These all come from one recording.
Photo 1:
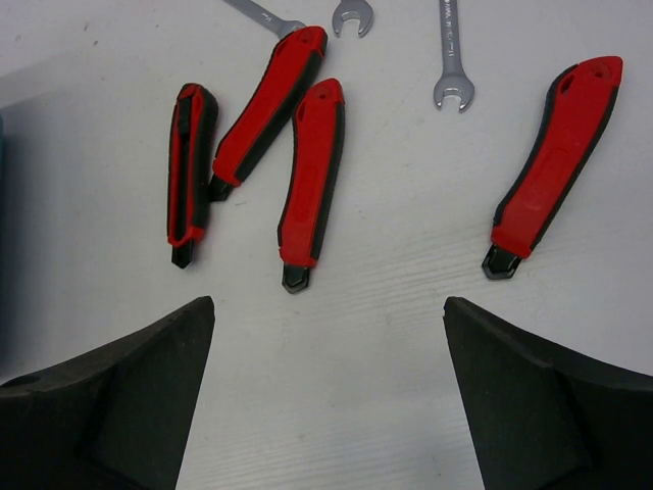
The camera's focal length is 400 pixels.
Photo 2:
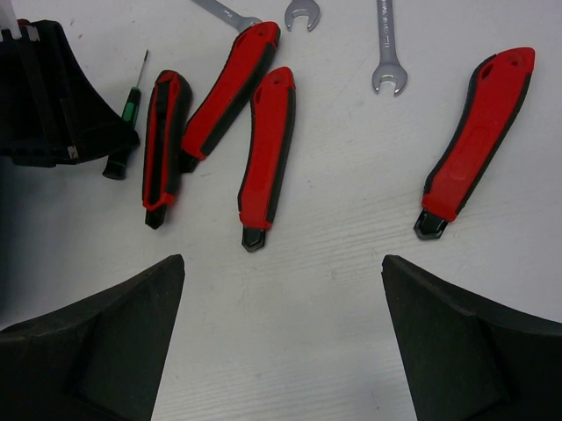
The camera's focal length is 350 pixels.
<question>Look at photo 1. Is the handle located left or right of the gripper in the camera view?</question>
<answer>right</answer>
